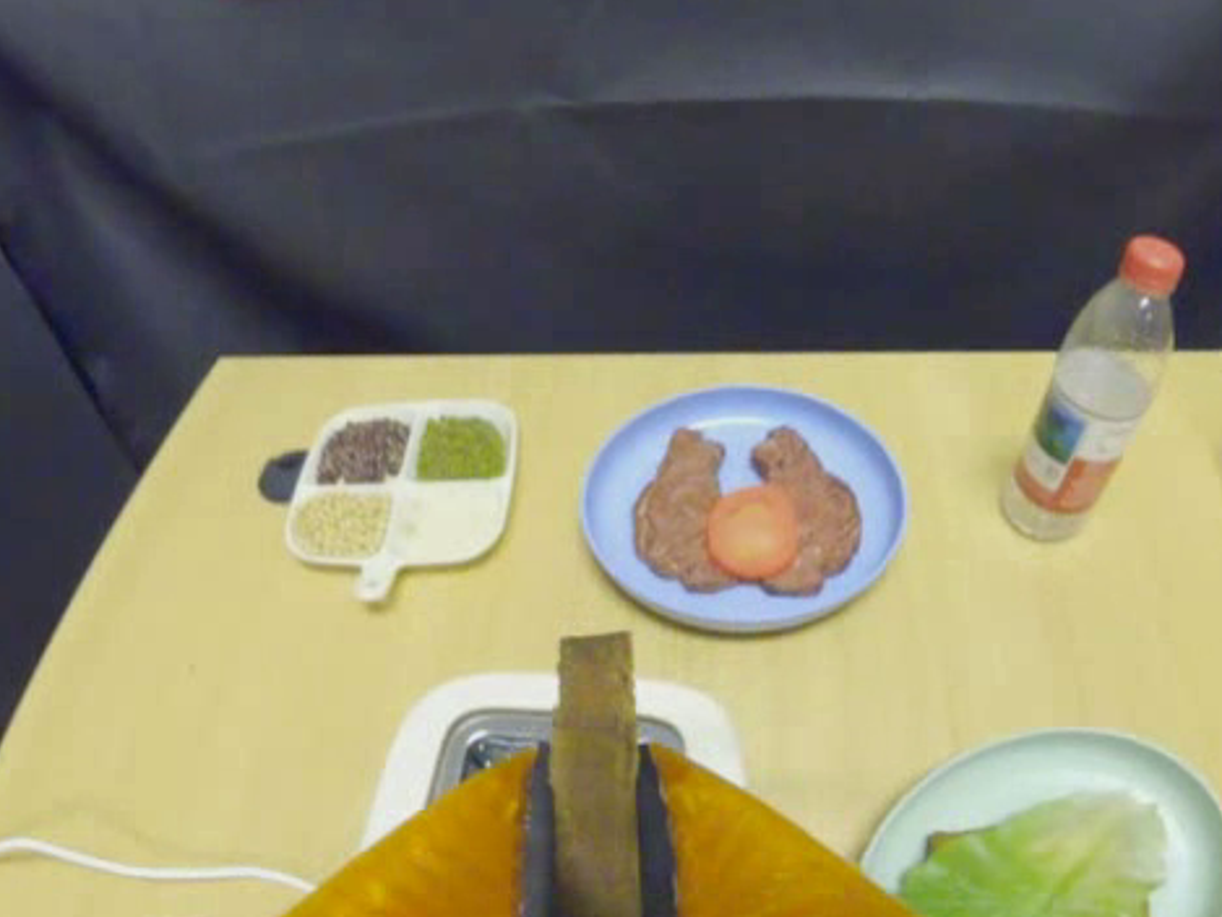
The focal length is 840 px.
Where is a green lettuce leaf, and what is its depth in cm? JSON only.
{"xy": [1051, 871], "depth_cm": 29.2}
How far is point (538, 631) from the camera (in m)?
0.47
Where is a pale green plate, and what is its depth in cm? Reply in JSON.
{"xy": [1040, 767], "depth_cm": 35.1}
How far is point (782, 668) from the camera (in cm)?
44.1
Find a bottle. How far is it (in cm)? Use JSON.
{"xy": [1121, 337], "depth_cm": 38.4}
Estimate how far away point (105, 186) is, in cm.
66.5
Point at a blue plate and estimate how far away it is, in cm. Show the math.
Location: (728, 415)
Endpoints: (584, 509), (905, 509)
Span in pixels = 905 - 584 = 321 px
True span: about 20.5 cm
Depth = focal length * true span / span in pixels = 840 * 20.5 / 321 = 53.6 cm
